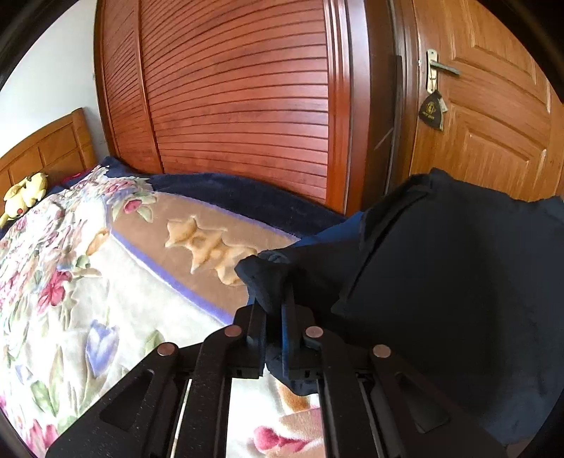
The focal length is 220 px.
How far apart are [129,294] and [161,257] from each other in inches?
3.27

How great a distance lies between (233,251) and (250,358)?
250 mm

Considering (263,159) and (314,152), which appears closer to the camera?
(314,152)

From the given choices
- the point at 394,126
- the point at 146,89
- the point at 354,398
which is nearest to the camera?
the point at 354,398

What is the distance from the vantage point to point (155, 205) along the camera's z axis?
0.406 m

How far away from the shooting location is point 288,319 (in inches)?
3.36

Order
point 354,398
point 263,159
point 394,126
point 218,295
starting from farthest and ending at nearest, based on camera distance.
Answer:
point 394,126, point 263,159, point 218,295, point 354,398

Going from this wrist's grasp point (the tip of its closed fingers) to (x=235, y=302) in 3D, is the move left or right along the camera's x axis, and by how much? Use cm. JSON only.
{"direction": "left", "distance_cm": 5.0}

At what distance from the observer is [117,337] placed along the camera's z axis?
22.6 centimetres

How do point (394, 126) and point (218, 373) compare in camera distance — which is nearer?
point (218, 373)

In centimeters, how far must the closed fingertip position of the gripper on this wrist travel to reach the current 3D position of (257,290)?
2.9

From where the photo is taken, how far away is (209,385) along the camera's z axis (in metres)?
0.050

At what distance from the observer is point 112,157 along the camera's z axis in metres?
0.990

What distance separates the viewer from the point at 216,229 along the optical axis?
0.343 meters

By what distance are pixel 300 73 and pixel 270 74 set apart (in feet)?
0.213

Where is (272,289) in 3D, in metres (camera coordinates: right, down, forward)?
(-0.002, 0.025, 0.105)

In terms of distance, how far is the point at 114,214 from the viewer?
413 millimetres

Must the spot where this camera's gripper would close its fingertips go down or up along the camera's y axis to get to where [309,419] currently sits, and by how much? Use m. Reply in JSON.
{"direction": "down", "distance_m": 0.137}

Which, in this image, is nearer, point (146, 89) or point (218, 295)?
point (218, 295)

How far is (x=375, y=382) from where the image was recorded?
0.056m

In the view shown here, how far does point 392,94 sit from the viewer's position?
507 millimetres

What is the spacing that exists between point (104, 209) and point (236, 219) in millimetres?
386

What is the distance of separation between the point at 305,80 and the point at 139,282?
1.453ft

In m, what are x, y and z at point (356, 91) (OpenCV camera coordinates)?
(0.131, -0.239, 0.282)

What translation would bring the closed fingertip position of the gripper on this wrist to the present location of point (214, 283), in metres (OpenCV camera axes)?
(-0.084, 0.027, 0.152)

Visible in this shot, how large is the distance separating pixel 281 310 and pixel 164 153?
79.1 centimetres

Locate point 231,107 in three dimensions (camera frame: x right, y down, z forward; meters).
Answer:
(-0.103, -0.296, 0.429)
